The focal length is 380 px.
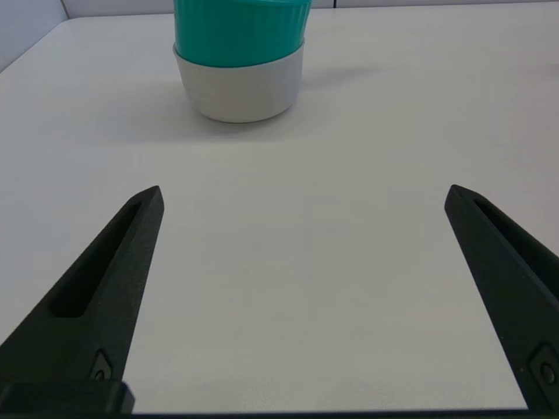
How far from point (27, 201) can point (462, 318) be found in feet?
0.99

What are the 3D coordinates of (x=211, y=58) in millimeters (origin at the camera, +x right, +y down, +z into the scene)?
(-54, -119, 294)

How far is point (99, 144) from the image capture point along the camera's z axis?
0.33 meters

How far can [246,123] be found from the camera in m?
0.34

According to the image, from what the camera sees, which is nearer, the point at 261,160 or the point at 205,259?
the point at 205,259

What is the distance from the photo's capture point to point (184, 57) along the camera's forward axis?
0.31 meters

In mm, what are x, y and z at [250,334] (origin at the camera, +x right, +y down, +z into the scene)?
(-15, 66, 197)

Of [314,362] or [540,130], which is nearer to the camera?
[314,362]

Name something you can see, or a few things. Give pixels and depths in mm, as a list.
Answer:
- saucepan [240,31]: 276 mm
- bowl [239,89]: 310 mm

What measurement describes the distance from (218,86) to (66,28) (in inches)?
15.86

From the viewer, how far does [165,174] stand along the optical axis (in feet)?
0.96

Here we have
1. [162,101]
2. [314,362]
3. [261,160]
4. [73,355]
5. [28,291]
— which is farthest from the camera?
[162,101]

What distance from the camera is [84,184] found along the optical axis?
0.950 ft

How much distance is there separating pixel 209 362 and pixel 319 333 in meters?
0.06

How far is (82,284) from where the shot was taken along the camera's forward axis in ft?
0.27

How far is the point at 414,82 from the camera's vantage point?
38.8 centimetres

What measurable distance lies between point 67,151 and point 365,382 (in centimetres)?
29.9

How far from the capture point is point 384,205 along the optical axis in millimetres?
263
